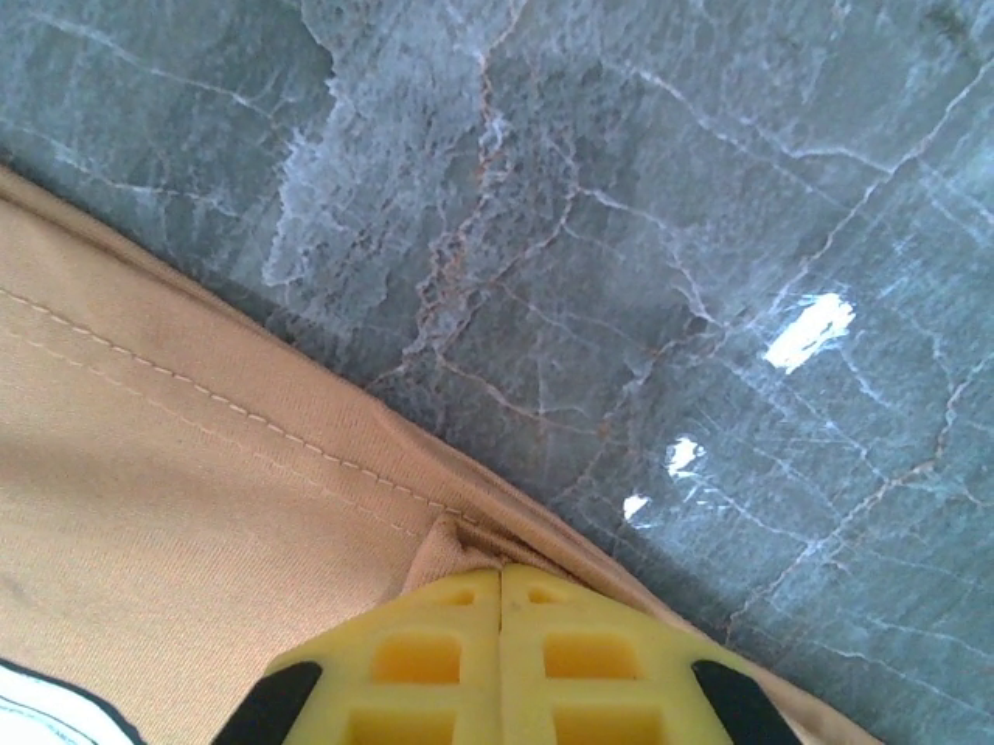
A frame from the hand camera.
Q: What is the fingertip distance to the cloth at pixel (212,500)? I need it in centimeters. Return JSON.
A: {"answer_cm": 4.7}
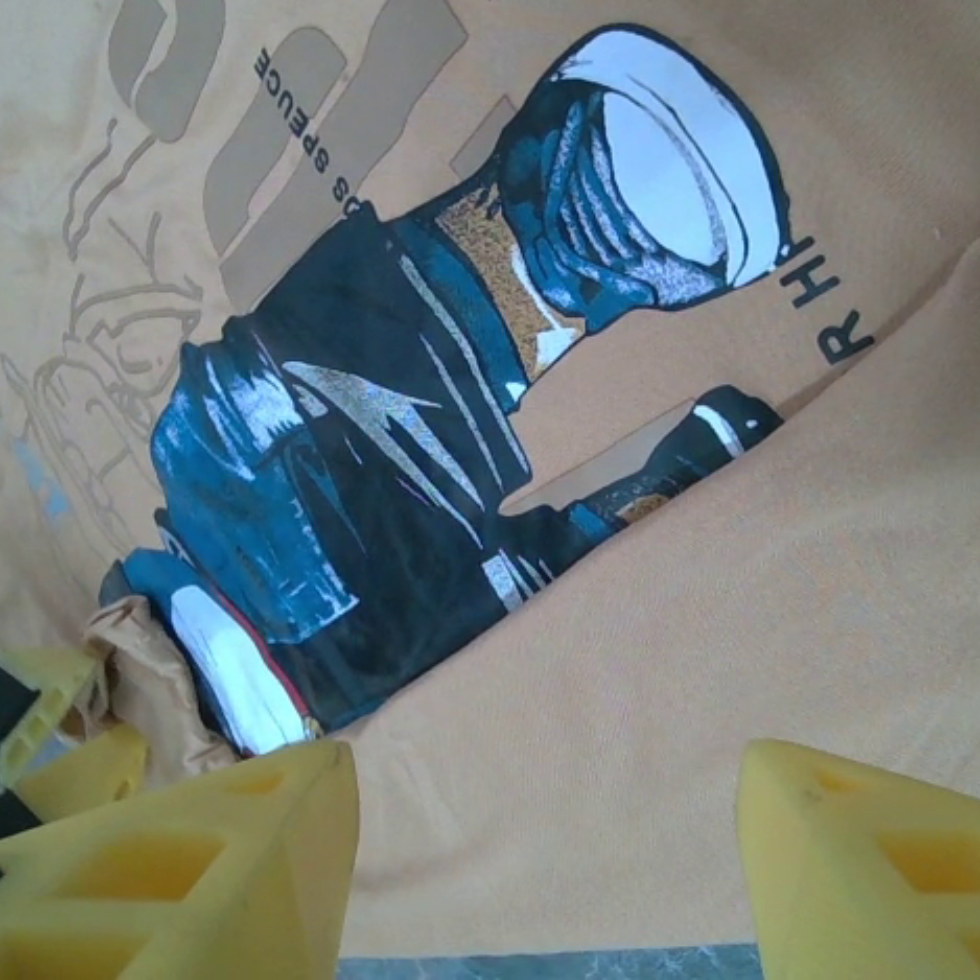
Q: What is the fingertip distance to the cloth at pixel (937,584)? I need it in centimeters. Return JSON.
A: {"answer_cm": 7.7}
